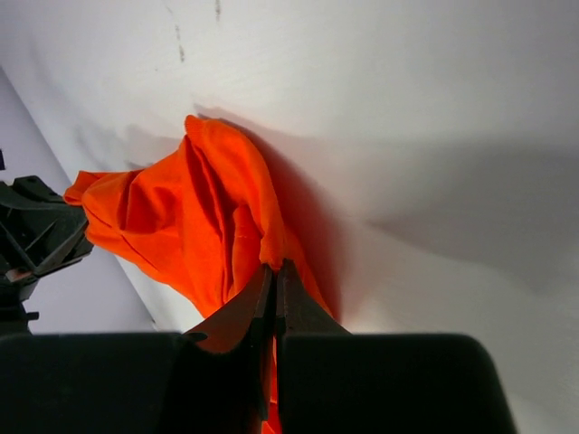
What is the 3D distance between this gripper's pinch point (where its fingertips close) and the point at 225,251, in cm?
5.1

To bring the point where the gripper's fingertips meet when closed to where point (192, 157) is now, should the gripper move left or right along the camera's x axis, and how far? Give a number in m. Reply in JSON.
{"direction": "left", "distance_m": 0.051}

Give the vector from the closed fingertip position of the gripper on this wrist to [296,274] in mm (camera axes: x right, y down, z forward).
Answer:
(7, 0, -26)

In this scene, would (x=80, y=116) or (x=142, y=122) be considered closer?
(x=142, y=122)

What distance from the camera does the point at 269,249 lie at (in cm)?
14.2

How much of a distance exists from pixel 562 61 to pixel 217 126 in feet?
0.476

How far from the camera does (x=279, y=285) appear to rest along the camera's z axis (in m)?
0.112

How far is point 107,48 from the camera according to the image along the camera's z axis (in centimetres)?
25.9

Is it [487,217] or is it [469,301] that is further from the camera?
[469,301]

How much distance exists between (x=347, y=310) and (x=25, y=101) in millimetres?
726

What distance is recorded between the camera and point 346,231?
163 millimetres

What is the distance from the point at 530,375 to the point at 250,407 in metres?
0.116

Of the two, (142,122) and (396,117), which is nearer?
(396,117)

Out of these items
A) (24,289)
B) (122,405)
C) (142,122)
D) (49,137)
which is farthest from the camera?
(49,137)

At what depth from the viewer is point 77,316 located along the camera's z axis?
30.81 inches

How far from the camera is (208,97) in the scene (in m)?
0.191

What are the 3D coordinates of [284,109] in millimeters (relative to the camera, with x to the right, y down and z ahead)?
(-3, -47, 153)

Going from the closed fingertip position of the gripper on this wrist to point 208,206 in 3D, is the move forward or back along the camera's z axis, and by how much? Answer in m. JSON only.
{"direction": "forward", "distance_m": 0.050}

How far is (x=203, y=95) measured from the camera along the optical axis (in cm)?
19.5

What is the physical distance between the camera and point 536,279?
0.108 m

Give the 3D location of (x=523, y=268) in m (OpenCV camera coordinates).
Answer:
(0.072, 0.015, 0.109)

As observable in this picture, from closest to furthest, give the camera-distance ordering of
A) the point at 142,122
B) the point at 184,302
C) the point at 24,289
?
1. the point at 142,122
2. the point at 24,289
3. the point at 184,302

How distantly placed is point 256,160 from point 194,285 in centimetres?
10.6

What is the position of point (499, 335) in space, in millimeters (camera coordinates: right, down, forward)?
(76, 42, 129)

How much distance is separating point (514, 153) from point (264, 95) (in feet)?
0.335

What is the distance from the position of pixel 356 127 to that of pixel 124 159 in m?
0.310

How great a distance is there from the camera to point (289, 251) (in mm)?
168
